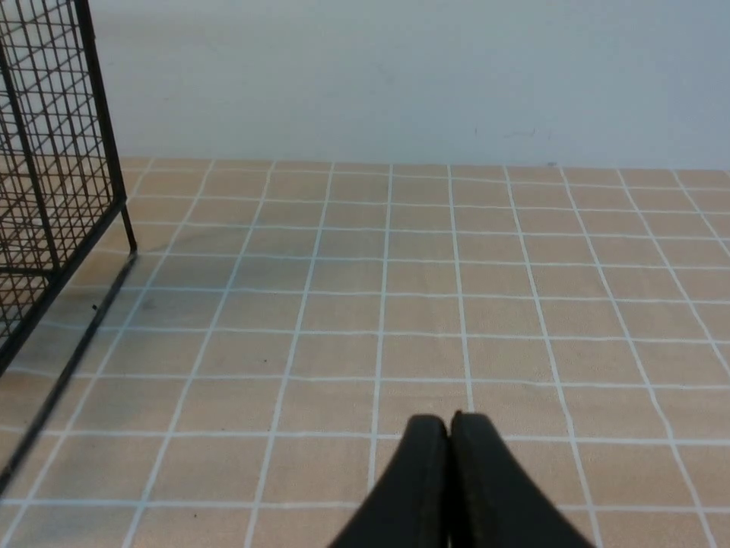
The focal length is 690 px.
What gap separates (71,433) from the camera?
354 mm

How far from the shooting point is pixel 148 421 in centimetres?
35.8

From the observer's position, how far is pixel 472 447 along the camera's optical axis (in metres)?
0.098

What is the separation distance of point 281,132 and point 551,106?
0.225m

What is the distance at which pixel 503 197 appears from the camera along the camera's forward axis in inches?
21.44

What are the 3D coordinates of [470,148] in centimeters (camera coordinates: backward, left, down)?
(-58.7, -9.0, -10.7)

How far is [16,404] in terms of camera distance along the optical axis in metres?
0.371

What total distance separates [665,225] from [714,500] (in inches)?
9.99

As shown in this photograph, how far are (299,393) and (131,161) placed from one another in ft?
1.044

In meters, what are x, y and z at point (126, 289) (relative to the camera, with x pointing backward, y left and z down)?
(-0.452, 0.149, 0.010)

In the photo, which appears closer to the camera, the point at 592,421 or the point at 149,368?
the point at 592,421

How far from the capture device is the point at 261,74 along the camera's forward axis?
558 millimetres

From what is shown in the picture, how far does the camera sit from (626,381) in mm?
371

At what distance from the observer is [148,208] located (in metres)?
0.536

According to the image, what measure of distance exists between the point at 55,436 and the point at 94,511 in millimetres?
55

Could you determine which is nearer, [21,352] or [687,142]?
[21,352]

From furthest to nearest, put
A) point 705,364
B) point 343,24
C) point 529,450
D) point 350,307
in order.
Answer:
point 343,24 > point 350,307 > point 705,364 > point 529,450

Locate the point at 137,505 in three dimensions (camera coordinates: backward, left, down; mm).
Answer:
(-316, 100, 103)

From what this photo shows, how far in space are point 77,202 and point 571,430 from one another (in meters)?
0.385

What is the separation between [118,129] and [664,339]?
0.452 meters

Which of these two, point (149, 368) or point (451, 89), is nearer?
point (149, 368)

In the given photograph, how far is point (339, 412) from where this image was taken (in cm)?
35.9

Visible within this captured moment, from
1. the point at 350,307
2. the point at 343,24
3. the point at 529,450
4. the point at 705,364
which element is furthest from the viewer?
the point at 343,24
